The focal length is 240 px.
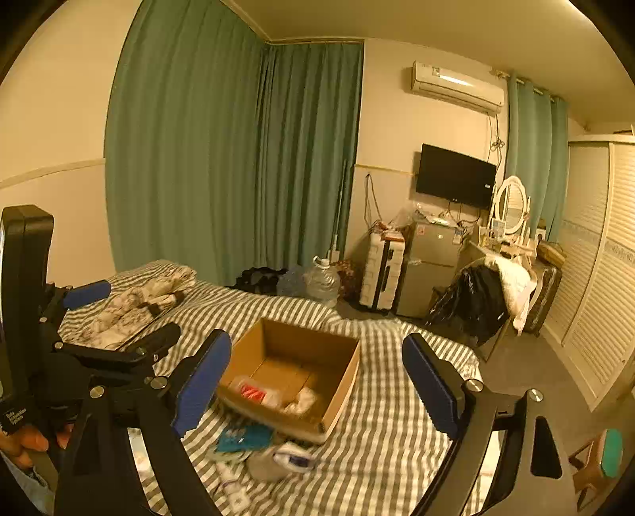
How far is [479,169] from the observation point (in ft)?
5.578

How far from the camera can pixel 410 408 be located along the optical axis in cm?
37.3

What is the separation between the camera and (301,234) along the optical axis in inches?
95.24

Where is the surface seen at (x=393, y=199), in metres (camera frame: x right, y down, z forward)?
(0.684, -0.596, 2.053)

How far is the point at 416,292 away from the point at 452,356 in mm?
1395

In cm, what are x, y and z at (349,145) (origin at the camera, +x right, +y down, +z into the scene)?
(29.3, -110.4, 203.6)

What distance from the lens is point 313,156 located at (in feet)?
6.936

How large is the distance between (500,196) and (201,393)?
2453 mm

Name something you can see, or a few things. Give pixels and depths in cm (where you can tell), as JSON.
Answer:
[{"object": "red label", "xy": [254, 391], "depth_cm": 39.6}, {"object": "open cardboard box", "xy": [341, 381]}, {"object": "white sock", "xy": [278, 460], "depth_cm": 26.4}, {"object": "white lace cloth", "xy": [303, 397]}, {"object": "teal pack", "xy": [244, 434], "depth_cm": 34.5}]

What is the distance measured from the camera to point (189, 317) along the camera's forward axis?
556 mm

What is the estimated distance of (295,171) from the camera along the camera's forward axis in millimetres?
2220

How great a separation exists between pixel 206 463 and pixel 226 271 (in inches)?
73.64

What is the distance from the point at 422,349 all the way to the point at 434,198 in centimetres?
219.7

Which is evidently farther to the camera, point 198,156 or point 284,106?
point 284,106

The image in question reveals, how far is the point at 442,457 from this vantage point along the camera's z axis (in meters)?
0.281

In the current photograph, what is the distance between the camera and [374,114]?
1.870 metres

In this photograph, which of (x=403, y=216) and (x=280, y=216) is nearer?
(x=403, y=216)

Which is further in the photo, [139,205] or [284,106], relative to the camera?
[284,106]
